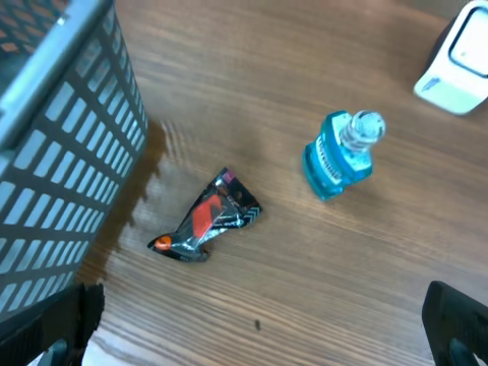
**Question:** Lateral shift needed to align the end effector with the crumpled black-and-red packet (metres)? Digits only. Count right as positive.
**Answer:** -0.067

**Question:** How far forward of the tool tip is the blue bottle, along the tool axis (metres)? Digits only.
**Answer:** 0.246

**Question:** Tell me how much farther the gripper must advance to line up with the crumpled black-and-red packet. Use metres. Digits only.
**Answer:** 0.280

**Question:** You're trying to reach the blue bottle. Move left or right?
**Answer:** right

